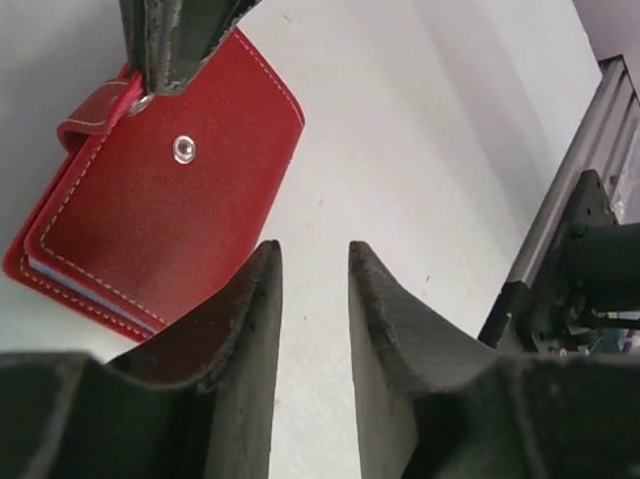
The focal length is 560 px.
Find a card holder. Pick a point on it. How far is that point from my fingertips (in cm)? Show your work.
Where the fingertips would meet: at (313, 254), depth ≈ 14.9 cm
Card holder: at (138, 237), depth ≈ 16.4 cm
Forward = object depth − fingertip depth = 16.4 − 14.9 = 1.5 cm
Right of the fingertips ≈ -5.2 cm
Down from the fingertips ≈ -0.3 cm
Total distance = √(forward² + right² + down²) = √(1.5² + (-5.2)² + (-0.3)²) = 5.4 cm
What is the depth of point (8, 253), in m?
0.16
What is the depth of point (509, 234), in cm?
37.6
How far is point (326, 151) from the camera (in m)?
0.27
